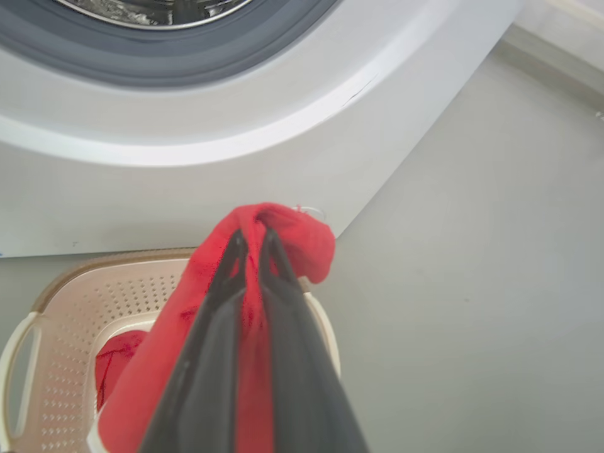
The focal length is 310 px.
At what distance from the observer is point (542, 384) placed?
1.863 feet

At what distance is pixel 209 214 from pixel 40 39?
0.841 feet

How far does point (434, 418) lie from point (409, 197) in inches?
16.85

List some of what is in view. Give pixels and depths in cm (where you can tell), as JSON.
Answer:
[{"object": "basket", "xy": [68, 302], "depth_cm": 31.6}, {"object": "red garment", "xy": [294, 241]}]

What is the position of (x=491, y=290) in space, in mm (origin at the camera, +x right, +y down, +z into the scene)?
(364, 125, 647)

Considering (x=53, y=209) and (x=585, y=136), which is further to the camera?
(x=585, y=136)

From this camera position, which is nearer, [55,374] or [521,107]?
[55,374]

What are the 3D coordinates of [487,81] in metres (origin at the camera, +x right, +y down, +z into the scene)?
(0.655, -0.516, 1.157)

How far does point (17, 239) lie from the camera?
363 millimetres

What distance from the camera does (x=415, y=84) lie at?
30.2 cm

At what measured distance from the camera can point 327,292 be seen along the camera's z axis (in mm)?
548

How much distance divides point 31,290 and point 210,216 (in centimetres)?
29.2

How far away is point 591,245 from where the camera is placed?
803 mm

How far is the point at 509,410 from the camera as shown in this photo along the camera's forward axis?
52.7 centimetres

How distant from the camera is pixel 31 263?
0.416 meters

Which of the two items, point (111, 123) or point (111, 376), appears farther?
point (111, 376)

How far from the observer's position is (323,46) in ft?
0.872

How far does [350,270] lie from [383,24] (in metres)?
0.411
